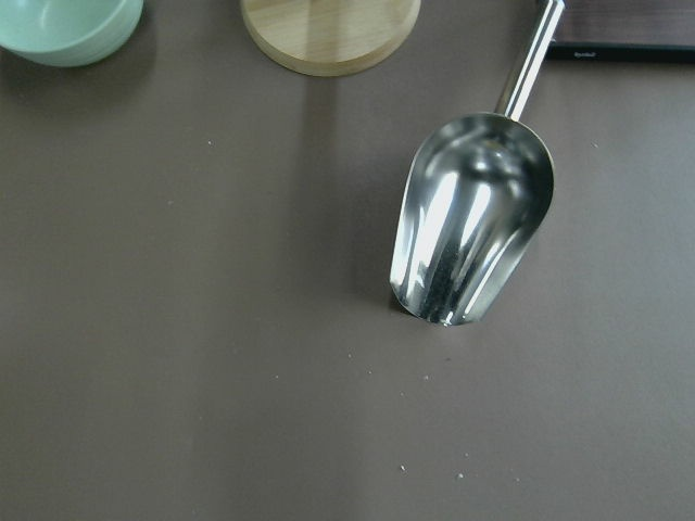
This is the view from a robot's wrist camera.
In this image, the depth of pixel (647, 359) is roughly 35.2 cm.
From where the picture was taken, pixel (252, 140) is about 40.1 cm away.
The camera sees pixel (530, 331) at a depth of 36.0 cm.
